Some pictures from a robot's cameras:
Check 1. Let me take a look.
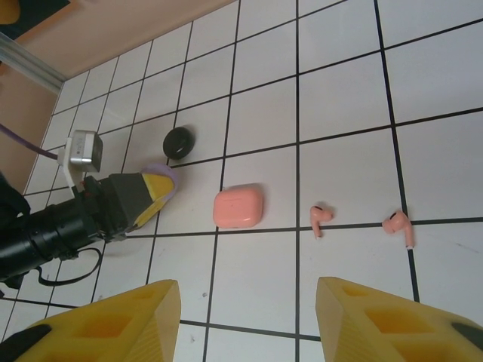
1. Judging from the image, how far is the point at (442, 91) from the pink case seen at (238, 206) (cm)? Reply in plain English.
Straight-line distance, the point at (442, 91) to the pink case seen at (238, 206): 23.2 centimetres.
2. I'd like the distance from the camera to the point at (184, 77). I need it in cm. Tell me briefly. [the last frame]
The scene depth at the point at (184, 77) is 49.7 centimetres.
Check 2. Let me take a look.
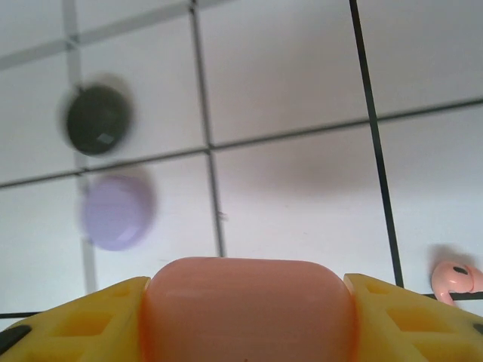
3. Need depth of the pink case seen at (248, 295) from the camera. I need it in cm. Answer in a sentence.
In this image, the depth of the pink case seen at (248, 295) is roughly 7.2 centimetres.
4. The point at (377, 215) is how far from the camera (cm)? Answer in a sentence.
The distance between the camera and the point at (377, 215) comes out to 16.6 centimetres.
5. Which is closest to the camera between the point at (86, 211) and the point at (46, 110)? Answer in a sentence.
From the camera's viewpoint, the closer of the point at (86, 211) and the point at (46, 110) is the point at (86, 211).
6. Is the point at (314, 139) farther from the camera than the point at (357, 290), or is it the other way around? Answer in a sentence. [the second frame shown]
Comparing the point at (314, 139) with the point at (357, 290), the object at greater depth is the point at (314, 139).
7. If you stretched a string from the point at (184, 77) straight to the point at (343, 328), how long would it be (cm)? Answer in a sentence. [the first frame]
The distance from the point at (184, 77) to the point at (343, 328) is 49.2 centimetres.
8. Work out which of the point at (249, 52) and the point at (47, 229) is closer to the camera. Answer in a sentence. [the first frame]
Comparing the point at (249, 52) with the point at (47, 229), the nearer to the camera is the point at (47, 229).
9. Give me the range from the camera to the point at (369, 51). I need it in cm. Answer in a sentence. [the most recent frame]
The distance between the lens and the point at (369, 51) is 17.2 centimetres.
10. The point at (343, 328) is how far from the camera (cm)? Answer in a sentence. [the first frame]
The z-distance from the camera to the point at (343, 328) is 7.0 centimetres.
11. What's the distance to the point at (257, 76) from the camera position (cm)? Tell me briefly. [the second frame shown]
The point at (257, 76) is at a depth of 18.7 centimetres.
